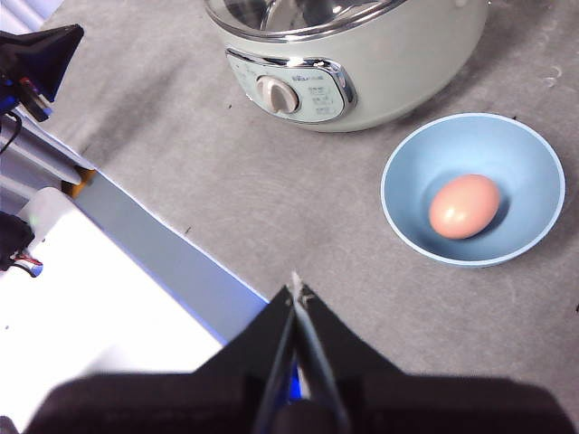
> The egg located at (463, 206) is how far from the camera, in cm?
30.5
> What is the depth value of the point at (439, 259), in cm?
29.2
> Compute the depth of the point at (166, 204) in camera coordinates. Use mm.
457
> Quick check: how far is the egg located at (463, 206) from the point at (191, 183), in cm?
28.8
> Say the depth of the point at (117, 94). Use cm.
56.9
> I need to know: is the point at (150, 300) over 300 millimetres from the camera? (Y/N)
Y
